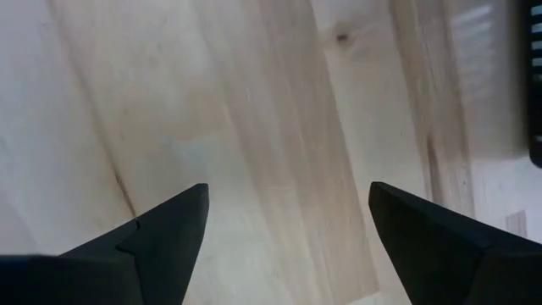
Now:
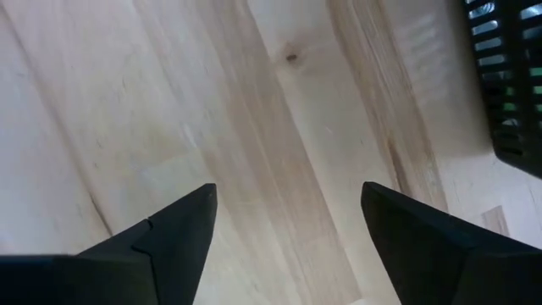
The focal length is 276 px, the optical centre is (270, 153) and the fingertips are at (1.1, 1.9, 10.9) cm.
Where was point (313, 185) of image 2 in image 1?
[347, 175]
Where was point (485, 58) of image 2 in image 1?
[538, 58]
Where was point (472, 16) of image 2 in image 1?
[534, 12]
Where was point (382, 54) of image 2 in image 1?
[433, 43]
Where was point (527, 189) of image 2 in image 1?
out of view
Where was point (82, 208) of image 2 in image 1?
[104, 182]
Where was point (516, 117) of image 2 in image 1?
out of view
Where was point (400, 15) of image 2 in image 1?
[459, 2]
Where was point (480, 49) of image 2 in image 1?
[537, 48]
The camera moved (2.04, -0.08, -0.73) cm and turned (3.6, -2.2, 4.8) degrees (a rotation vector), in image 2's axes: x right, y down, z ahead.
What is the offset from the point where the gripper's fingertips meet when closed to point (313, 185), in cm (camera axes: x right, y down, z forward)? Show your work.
In image 1: (347, 175)
Lens distortion: small
Corrected for the turn = (347, 175) rotated by (-3.6, 2.2, -4.8) degrees = (361, 186)
Disparity in x = 361 - 313 = 48 px
Pixels from centre = 361 - 270 = 91 px
Depth = (focal length * move right - pixels from centre * move ahead) / disparity = (276 * 2.04 - 91 * (-0.73)) / 48 = (563.04 - (-66.43)) / 48 = 629.47 / 48 = 13.1 cm
Right of the camera = (x - centre x) * depth / focal length = (313 - 270) * 13.1 / 276 = 2.0 cm
Down from the camera = (y - centre y) * depth / focal length = (185 - 153) * 13.1 / 276 = 1.5 cm
From the fingertips = (right, down, depth) - fingertips = (2.0, 1.5, 13.1) - (1.1, 1.9, 10.9) = (0.9, -0.4, 2.2) cm
Would closing now pinch that exact spot? no
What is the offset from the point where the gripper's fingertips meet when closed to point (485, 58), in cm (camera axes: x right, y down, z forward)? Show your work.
In image 1: (538, 58)
Lens distortion: small
Corrected for the turn = (538, 58) rotated by (-3.6, 2.2, -4.8) degrees = (545, 51)
Disparity in x = 545 - 485 = 60 px
Pixels from centre = 545 - 270 = 275 px
Depth = (focal length * move right - pixels from centre * move ahead) / disparity = (276 * 2.04 - 275 * (-0.73)) / 60 = (563.04 - (-200.75)) / 60 = 763.79 / 60 = 12.7 cm
Right of the camera = (x - centre x) * depth / focal length = (485 - 270) * 12.7 / 276 = 9.9 cm
Down from the camera = (y - centre y) * depth / focal length = (58 - 153) * 12.7 / 276 = -4.4 cm
From the fingertips = (right, down, depth) - fingertips = (9.9, -4.4, 12.7) - (1.1, 1.9, 10.9) = (8.8, -6.3, 1.8) cm
Would closing now pinch that exact spot? no
